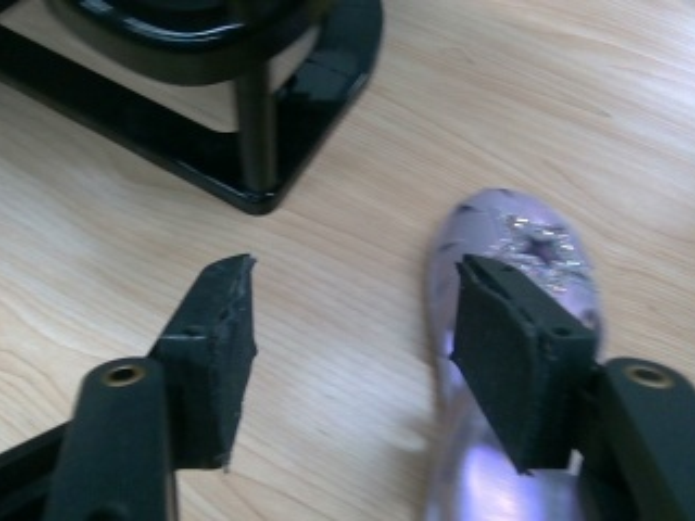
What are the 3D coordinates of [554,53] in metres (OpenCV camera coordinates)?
(0.137, -0.138, 0.321)

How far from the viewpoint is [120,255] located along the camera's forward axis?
0.22 metres

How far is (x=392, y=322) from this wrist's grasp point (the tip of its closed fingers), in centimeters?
11.1

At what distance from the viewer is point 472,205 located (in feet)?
0.71

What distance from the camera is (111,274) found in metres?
0.21

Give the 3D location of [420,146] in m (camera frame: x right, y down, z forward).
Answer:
(0.041, -0.065, 0.270)

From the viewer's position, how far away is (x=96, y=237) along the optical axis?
0.728ft

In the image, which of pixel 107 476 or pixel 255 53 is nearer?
pixel 107 476

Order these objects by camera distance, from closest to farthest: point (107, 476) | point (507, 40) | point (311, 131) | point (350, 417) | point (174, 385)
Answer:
point (107, 476), point (174, 385), point (350, 417), point (311, 131), point (507, 40)

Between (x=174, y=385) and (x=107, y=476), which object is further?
(x=174, y=385)

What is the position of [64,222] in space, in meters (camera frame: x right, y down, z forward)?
(-0.140, -0.019, 0.223)

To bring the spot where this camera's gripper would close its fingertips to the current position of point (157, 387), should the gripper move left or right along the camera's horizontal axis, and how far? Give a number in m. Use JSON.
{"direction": "left", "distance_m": 0.027}

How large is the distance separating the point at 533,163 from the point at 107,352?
0.792ft

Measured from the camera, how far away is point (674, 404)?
64 millimetres

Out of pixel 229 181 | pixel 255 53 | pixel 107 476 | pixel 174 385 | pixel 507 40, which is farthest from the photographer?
pixel 507 40

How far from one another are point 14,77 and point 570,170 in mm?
316

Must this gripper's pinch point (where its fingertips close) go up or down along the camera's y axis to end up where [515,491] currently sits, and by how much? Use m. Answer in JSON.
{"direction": "down", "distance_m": 0.065}

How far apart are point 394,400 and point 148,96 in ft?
0.70

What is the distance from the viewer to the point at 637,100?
30.8cm

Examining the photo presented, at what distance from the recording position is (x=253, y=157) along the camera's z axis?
20.7 centimetres

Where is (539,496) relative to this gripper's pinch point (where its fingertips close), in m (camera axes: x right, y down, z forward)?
(0.057, 0.065, 0.034)

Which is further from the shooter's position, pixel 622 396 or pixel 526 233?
pixel 526 233

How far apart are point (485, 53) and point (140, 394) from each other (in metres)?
0.32

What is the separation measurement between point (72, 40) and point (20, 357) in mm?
201

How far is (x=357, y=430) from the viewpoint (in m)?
0.20

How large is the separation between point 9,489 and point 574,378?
0.265 ft

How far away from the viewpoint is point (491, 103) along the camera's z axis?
293 mm
